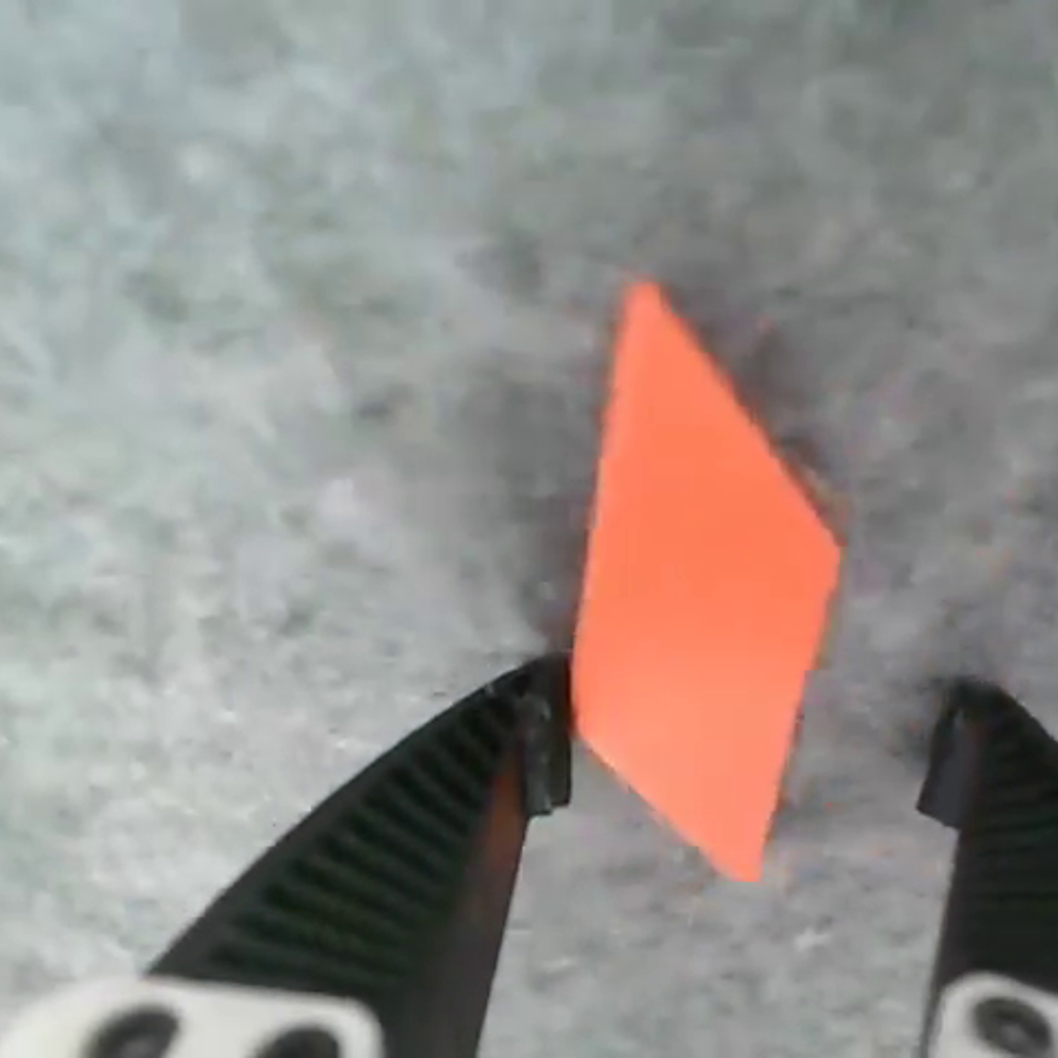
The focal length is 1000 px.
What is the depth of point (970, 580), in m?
0.113
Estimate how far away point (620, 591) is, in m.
0.113
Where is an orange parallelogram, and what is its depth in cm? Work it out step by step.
Pixel: (702, 576)
Edges: (585, 567), (832, 600)
Span in the image = sqrt((832 - 585)^2 + (600 - 567)^2) = 249 px
Real span ≈ 2.7 cm
Distance from the camera = focal length * real span / span in the image = 1000 * 2.7 / 249 = 10.8 cm
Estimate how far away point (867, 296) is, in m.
0.098
